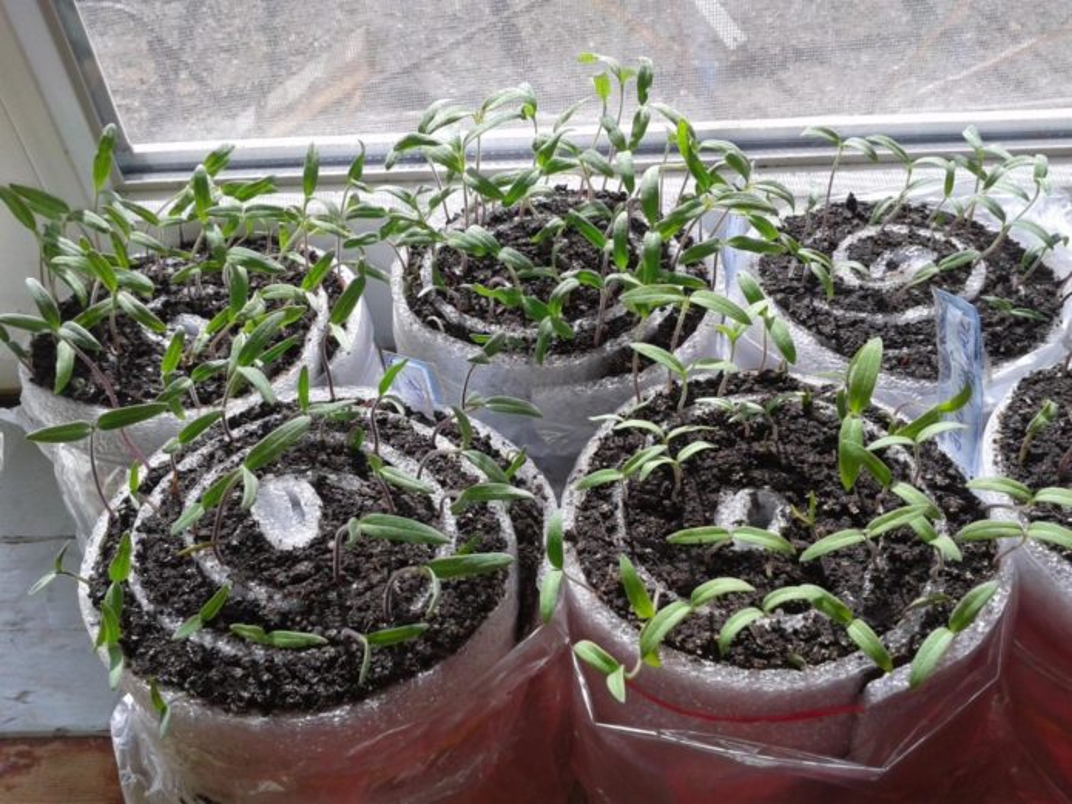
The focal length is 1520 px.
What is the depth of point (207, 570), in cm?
44.5
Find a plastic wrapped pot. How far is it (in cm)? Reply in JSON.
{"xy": [316, 692], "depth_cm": 41.5}
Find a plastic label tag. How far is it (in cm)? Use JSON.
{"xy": [960, 374], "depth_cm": 45.4}
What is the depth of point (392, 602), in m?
0.434
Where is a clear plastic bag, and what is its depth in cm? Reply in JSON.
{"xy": [838, 713], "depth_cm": 41.7}
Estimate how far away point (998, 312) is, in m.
0.520
